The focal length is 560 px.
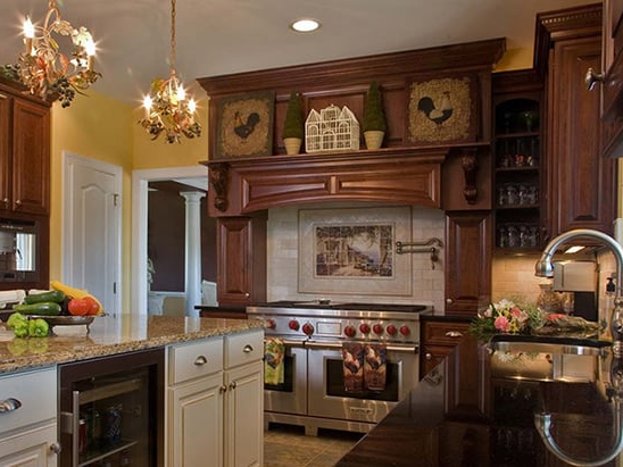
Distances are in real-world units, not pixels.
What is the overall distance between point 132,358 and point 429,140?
2.69 meters

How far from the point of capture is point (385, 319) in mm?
3901

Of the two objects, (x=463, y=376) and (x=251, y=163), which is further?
(x=251, y=163)

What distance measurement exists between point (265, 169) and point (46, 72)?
2115mm

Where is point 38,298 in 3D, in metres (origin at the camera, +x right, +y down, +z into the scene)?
(-1.12, 0.27, 2.28)

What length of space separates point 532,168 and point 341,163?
1.34 meters

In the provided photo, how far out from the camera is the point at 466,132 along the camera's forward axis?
3.89m

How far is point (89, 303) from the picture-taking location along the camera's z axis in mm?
2303

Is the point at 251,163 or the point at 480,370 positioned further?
the point at 251,163

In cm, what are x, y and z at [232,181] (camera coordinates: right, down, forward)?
(-65, -43, 458)

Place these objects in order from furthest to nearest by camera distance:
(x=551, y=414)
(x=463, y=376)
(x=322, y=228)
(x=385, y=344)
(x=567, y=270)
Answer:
(x=322, y=228), (x=385, y=344), (x=567, y=270), (x=463, y=376), (x=551, y=414)

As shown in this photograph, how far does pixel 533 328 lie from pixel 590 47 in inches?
59.9

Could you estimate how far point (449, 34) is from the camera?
3.73m

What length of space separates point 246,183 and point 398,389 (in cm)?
198

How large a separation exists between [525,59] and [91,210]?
370 centimetres

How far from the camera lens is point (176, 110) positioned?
3.10m

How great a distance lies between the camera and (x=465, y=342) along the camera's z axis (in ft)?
7.87

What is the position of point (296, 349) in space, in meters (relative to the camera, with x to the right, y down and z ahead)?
(-0.11, 0.85, 4.09)

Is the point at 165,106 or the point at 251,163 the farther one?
the point at 251,163

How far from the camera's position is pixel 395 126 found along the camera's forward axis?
4.17 metres

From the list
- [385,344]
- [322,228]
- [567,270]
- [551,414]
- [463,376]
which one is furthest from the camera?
[322,228]

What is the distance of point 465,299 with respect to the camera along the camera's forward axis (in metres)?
3.97

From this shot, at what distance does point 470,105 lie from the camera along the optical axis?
3899 mm
